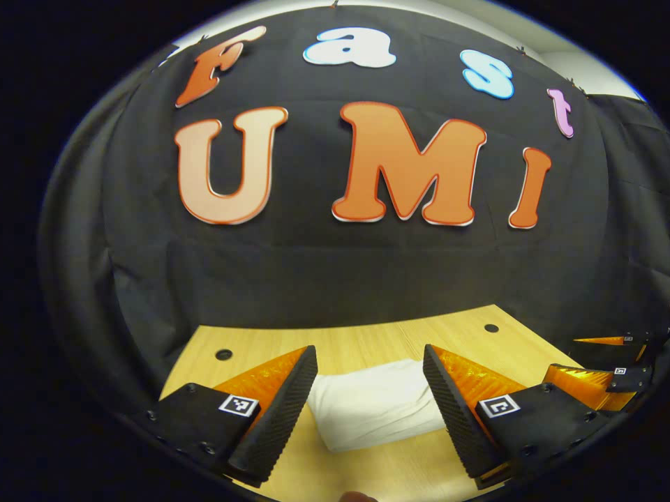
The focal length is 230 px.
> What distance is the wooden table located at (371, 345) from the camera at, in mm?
Estimated at 493 millimeters.
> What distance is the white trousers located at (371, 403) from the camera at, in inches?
Its depth is about 11.8 inches.
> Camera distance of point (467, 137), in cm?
It's roughly 34.8 centimeters from the lens.
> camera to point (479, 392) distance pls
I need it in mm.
It's roughly 71 millimeters from the lens.
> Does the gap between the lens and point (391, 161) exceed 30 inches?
nope
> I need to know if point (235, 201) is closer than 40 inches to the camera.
yep
